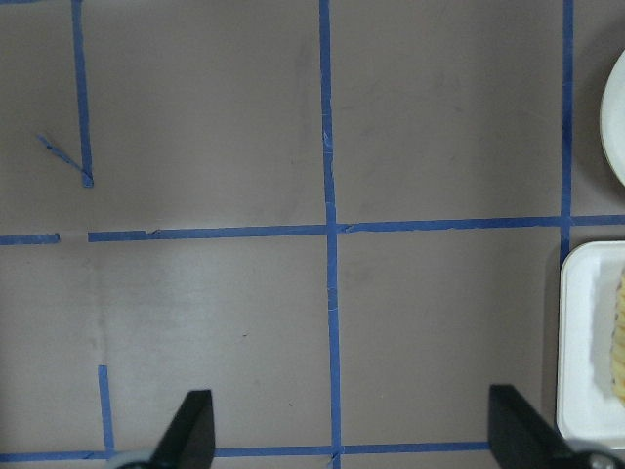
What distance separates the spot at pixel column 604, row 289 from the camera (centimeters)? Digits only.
46.5
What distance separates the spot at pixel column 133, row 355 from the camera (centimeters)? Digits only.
48.0
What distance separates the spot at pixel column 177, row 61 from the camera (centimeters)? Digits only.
44.7
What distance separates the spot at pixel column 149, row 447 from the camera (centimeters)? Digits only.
49.2
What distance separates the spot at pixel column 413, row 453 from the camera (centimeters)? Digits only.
49.0
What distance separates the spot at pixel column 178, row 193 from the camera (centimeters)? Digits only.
46.1
